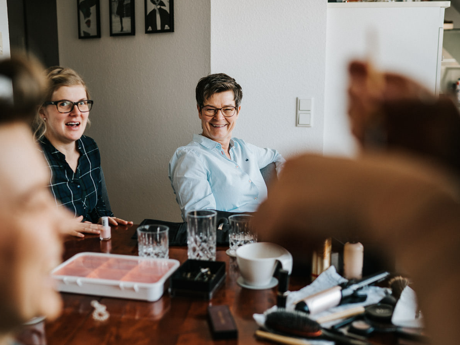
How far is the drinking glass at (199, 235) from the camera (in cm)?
147.8
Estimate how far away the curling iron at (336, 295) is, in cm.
115.7
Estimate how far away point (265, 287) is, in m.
1.315
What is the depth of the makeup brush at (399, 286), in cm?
123.7
